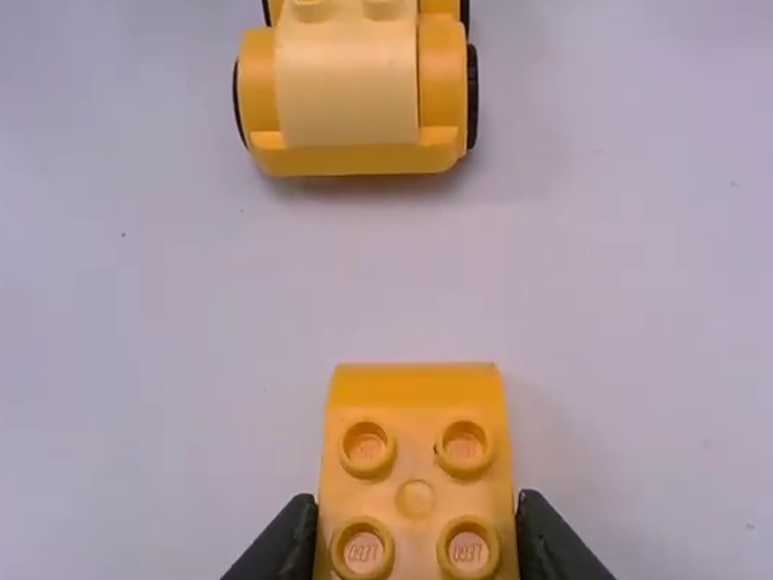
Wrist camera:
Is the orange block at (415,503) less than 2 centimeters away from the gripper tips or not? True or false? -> true
